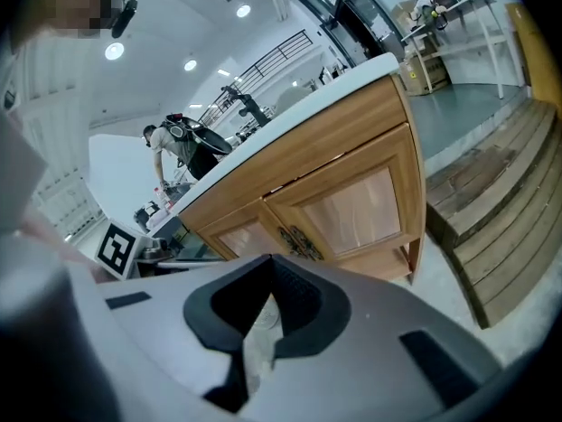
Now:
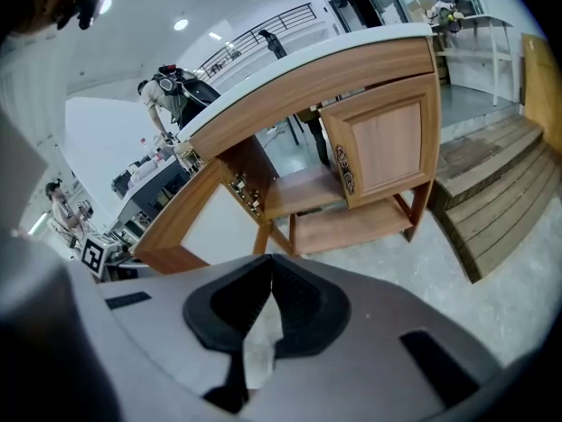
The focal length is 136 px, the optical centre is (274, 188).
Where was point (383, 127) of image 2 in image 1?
[339, 204]
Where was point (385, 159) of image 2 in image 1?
[350, 230]
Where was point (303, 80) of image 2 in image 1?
[243, 178]
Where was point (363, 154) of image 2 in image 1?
[323, 230]
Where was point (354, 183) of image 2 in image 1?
[320, 253]
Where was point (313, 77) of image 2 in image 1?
[251, 174]
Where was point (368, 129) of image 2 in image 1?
[321, 209]
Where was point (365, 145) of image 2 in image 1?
[322, 222]
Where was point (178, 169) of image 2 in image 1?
hidden
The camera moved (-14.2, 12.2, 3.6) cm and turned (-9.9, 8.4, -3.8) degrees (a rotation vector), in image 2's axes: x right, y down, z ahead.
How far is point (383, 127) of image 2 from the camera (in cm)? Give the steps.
In image 1: (339, 204)
Lens distortion: too large to triangulate
Depth ≈ 22.7 cm
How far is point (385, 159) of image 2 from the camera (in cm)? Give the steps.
In image 1: (350, 230)
Lens distortion: too large to triangulate
Depth ≈ 26.8 cm
